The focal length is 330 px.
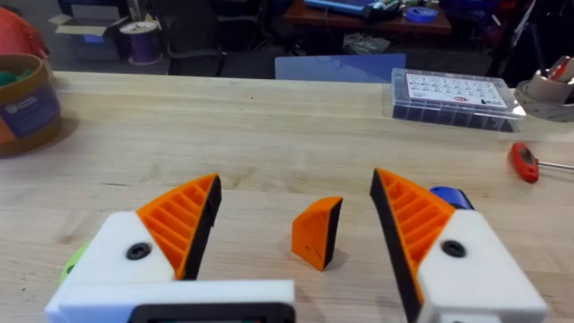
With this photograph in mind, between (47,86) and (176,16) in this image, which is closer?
(47,86)

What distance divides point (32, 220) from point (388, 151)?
1.472 ft

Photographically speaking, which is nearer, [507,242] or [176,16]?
[507,242]

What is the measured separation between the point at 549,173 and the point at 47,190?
0.65 metres

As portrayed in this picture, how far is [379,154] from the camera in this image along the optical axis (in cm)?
46.7

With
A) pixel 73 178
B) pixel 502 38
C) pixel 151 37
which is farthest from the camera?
pixel 151 37

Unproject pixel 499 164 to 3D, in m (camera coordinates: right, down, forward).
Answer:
(0.289, 0.011, 0.455)

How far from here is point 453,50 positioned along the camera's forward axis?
3062 mm

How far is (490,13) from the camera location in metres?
2.96

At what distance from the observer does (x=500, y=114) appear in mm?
504

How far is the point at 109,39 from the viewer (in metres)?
2.69

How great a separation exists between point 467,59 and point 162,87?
3.00 meters

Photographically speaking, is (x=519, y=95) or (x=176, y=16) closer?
(x=519, y=95)

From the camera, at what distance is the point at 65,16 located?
10.126 feet

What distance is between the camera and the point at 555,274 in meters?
0.33

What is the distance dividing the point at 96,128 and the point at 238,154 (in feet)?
0.77

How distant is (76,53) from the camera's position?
276.8cm

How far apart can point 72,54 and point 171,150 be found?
2.95 m

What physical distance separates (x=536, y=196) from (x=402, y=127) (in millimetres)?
197

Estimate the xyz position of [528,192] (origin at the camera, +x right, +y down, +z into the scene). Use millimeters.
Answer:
(300, 45, 414)

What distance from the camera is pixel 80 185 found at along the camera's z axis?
40.7cm

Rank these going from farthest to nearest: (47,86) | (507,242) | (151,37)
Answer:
(151,37)
(47,86)
(507,242)

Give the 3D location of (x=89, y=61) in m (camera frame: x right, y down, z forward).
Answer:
(-1.639, -0.775, 2.661)
